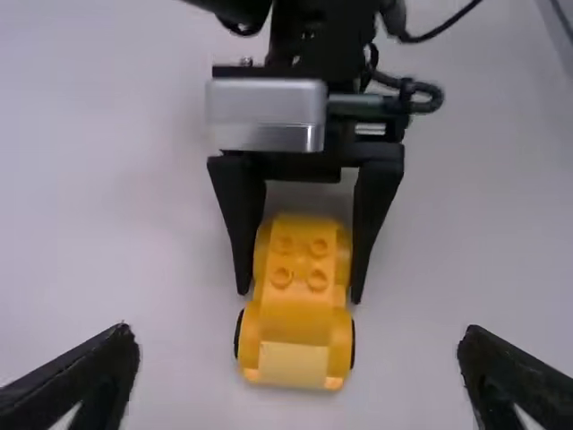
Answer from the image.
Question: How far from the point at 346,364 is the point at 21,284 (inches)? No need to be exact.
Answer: roughly 8 in

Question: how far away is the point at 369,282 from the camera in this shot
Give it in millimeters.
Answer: Estimated at 221 mm.

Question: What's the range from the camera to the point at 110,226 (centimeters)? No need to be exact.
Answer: 24 cm.

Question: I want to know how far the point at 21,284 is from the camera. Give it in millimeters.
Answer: Approximately 219 mm.

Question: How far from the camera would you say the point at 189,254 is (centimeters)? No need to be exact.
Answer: Roughly 23 cm from the viewpoint.

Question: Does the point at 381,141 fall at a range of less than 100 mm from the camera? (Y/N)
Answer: N.

